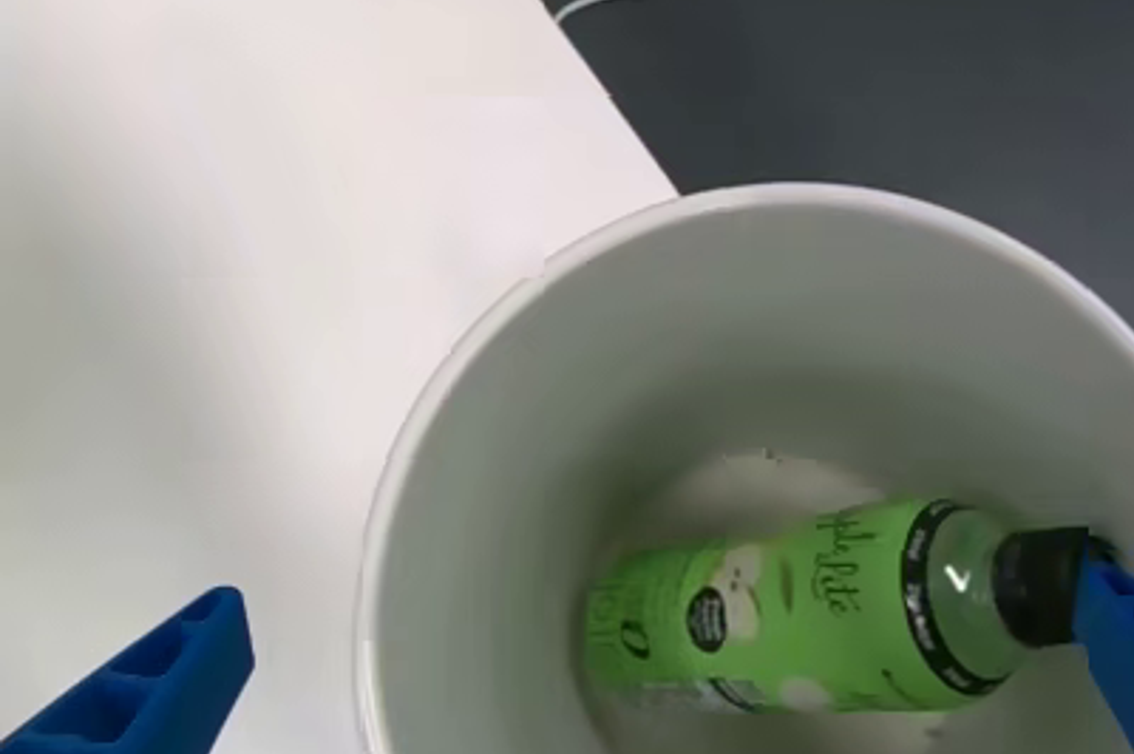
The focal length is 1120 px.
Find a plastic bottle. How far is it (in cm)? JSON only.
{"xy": [809, 605], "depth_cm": 32.6}
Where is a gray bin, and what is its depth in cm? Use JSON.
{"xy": [486, 505], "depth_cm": 32.7}
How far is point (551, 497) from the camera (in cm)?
38.3
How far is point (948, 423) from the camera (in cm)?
37.4
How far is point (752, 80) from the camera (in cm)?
140.5
